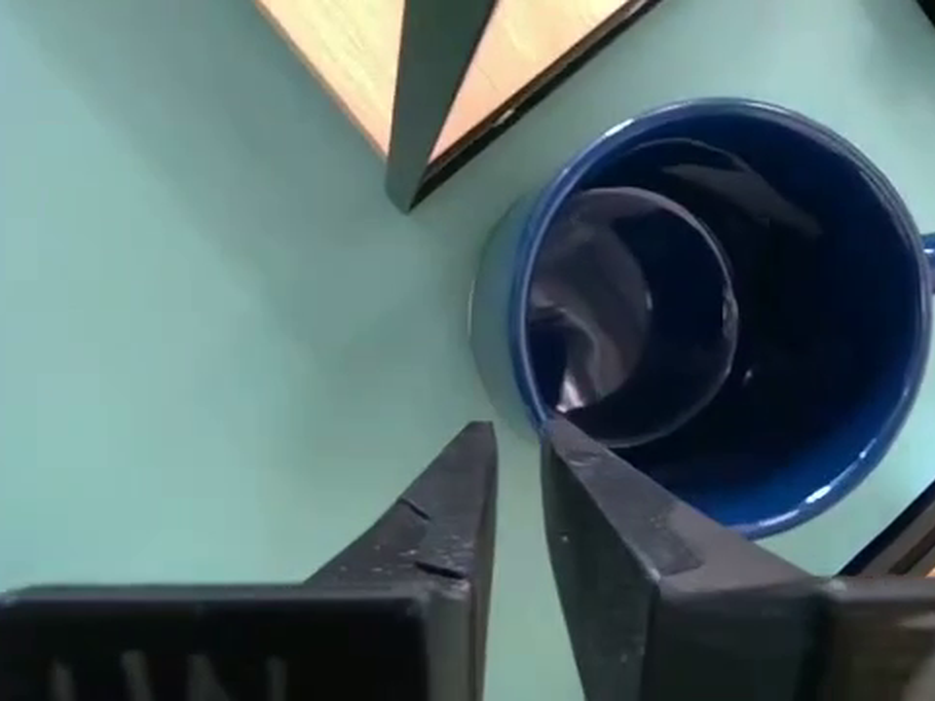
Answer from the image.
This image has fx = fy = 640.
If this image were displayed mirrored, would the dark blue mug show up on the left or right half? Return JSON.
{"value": "left"}
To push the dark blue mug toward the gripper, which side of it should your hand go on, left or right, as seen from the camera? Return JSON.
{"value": "right"}
